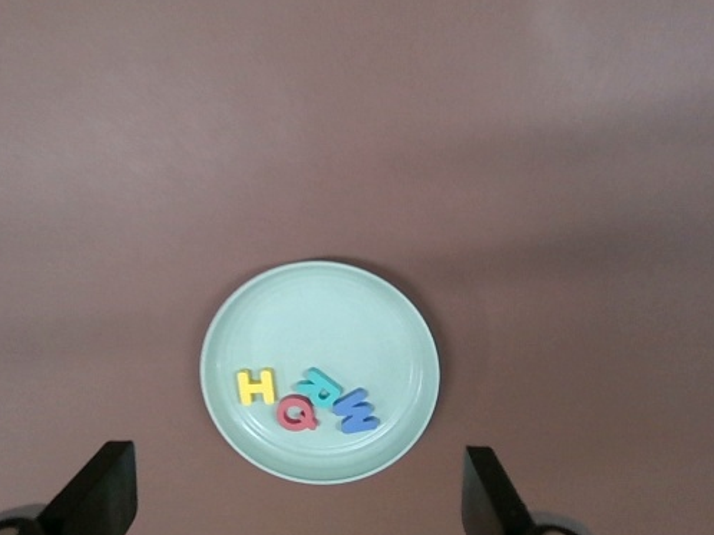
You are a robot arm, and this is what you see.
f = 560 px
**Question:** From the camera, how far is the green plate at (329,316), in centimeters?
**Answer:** Depth: 47.7 cm.

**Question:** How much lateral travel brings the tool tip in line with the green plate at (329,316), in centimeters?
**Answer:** Something like 0.4 cm to the right.

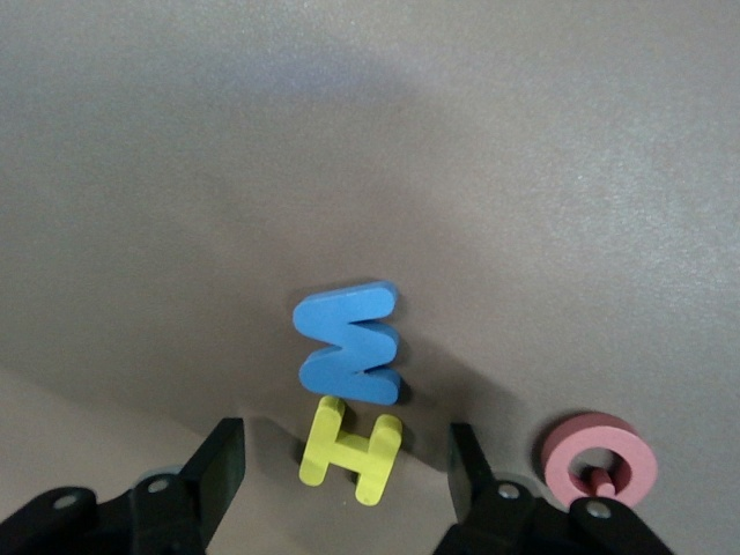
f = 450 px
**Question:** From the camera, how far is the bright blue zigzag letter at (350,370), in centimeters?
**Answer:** Depth: 14.0 cm.

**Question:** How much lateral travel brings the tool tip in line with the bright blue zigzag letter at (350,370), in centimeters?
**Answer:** Something like 0.3 cm to the right.

